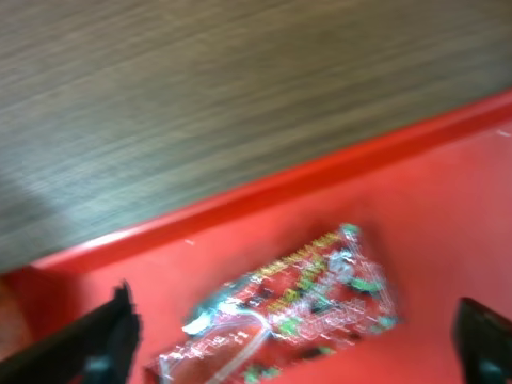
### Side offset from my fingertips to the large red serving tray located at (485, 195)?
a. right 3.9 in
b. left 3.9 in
a. right 3.9 in

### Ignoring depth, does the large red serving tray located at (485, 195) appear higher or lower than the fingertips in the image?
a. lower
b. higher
b. higher

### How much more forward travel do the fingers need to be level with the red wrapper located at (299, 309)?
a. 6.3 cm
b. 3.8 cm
a. 6.3 cm

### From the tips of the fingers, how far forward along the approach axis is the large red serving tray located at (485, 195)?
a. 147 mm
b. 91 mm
b. 91 mm

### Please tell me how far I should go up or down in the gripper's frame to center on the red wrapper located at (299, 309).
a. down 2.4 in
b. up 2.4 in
a. down 2.4 in

